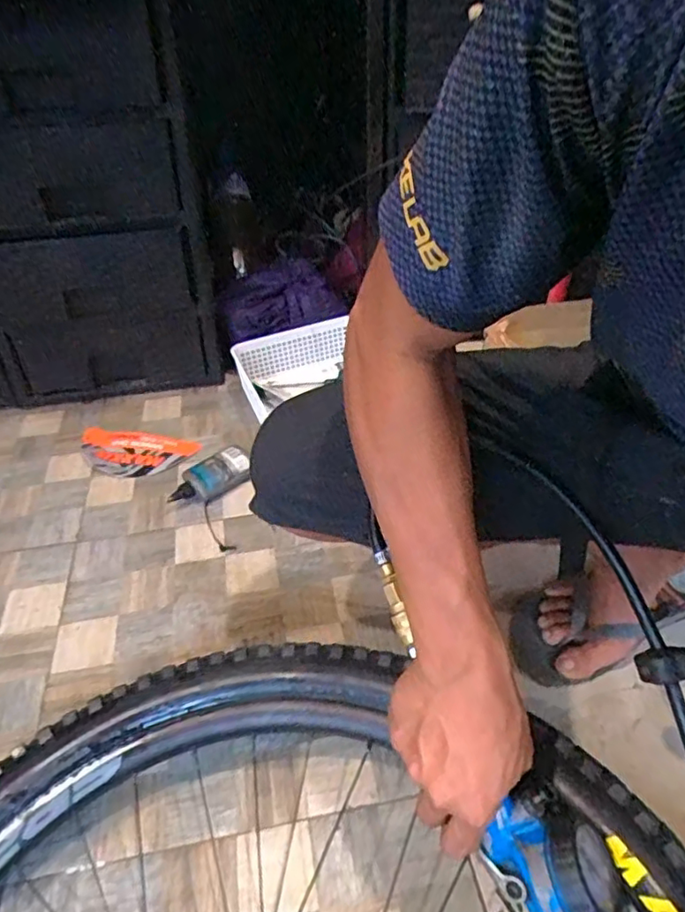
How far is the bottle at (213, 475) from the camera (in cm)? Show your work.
Endpoints: (168, 502), (249, 457)
Real size ≈ 13.6 cm
Size in the image = √((249 − 168)² + (502 − 457)²) = 93 px
Focal length ≈ 600 px
Distance from the camera = focal length × real size / size in the image = 600 × 13.6 / 93 = 87.7 cm
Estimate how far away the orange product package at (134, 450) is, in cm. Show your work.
Endpoints: (81, 438), (201, 450)
Real size ≈ 19.1 cm
Size in the image = √((201 − 81)² + (450 − 438)²) = 121 px
Distance from the camera = focal length × real size / size in the image = 600 × 19.1 / 121 = 94.7 cm
